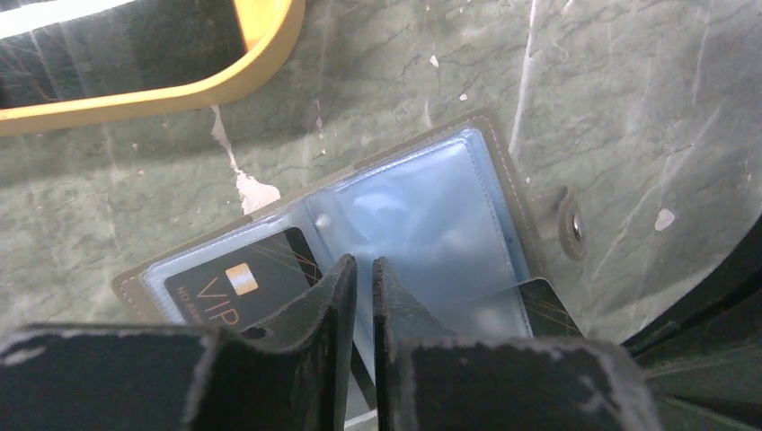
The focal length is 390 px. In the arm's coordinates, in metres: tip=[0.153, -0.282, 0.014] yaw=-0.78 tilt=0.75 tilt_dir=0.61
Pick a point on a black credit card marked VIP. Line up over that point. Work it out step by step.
Black credit card marked VIP: pixel (231, 291)
Going straight down, the gripper lands at: (363, 262)
Offset right in the image ≈ -0.050 m
Offset up in the image ≈ -0.010 m
Image right, in the arm's axes = (cos(yaw), sin(yaw)) = (cos(-0.78), sin(-0.78)) = (0.711, -0.703)
Image up, in the arm's axes = (-sin(yaw), cos(yaw)) = (0.703, 0.711)
Move = offset right × image right + offset up × image up = -0.050 × (0.711, -0.703) + (-0.010) × (0.703, 0.711) = (-0.043, 0.028) m
Target = tip + move = (0.153, -0.282) + (-0.043, 0.028) = (0.110, -0.254) m
Length of the move = √((-0.043)² + 0.028²) = 0.051 m
Already lined up (within 0.02 m)? 0.051 ≥ 0.02, so no
